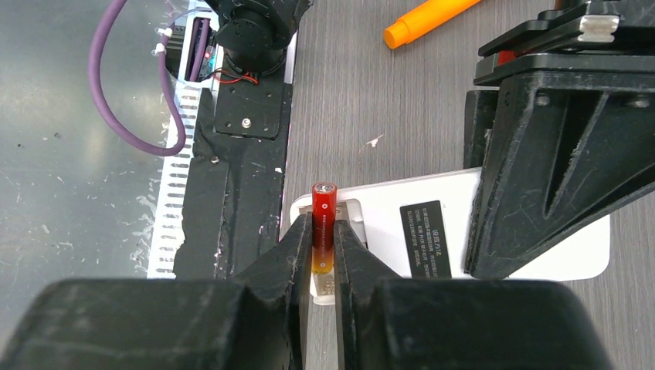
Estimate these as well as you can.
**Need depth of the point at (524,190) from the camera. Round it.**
0.12 metres

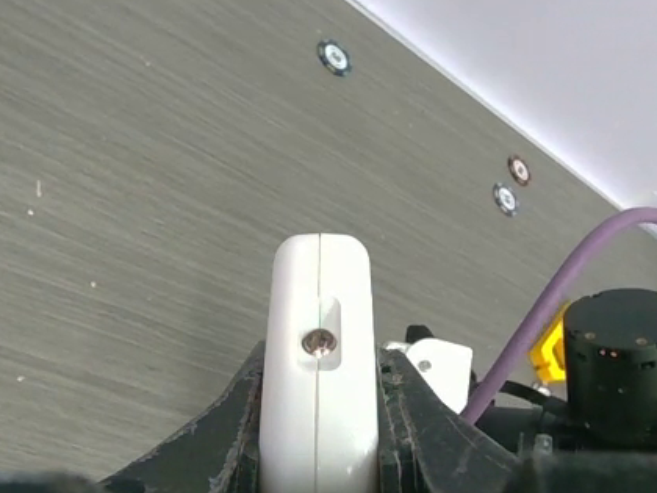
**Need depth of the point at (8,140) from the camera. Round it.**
0.42 metres

